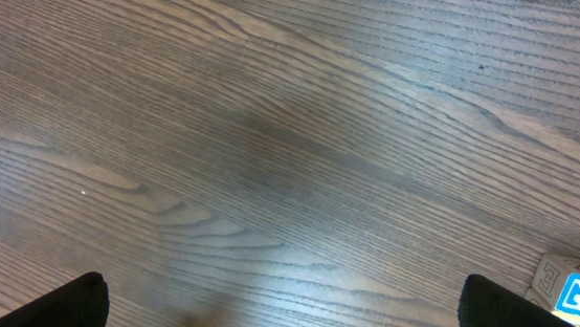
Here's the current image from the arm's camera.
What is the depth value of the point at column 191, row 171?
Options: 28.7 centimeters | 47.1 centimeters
28.7 centimeters

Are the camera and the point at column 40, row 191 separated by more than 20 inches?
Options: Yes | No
No

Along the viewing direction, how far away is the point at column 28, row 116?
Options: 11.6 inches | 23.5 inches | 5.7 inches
11.6 inches

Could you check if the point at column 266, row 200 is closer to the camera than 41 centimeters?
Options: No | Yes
Yes

